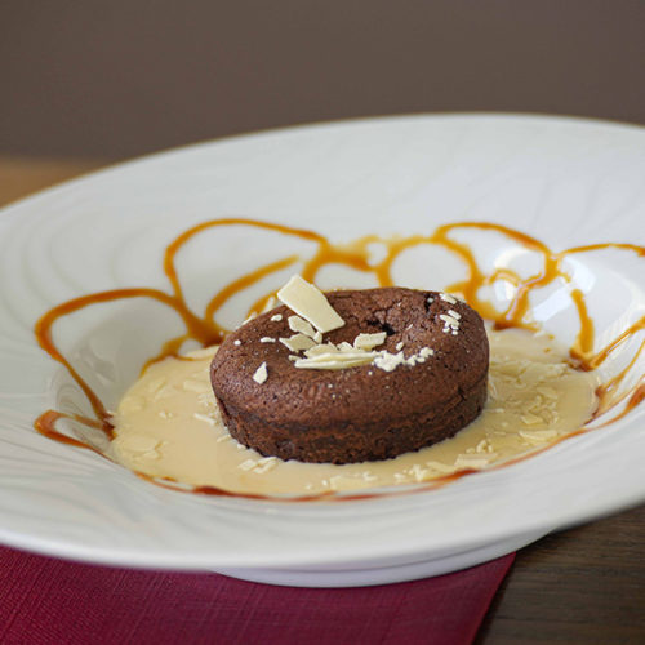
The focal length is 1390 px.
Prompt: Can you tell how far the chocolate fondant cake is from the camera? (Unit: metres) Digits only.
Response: 0.351

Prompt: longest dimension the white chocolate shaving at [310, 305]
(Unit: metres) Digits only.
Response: 0.019

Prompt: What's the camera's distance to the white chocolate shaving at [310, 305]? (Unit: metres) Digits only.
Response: 0.385

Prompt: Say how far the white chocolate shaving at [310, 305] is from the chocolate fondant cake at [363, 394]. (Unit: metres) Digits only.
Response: 0.043

